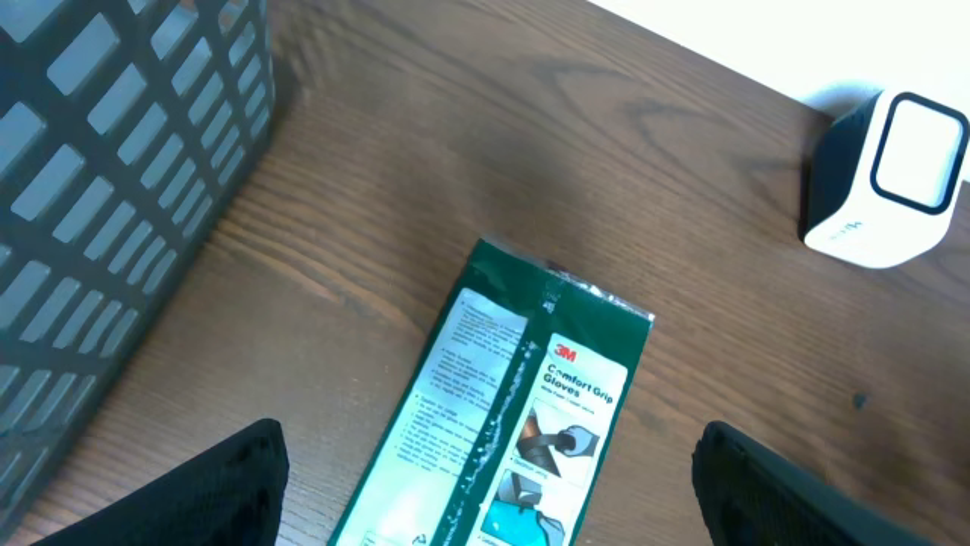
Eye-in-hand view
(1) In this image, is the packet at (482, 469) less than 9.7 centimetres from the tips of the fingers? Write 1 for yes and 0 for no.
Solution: 0
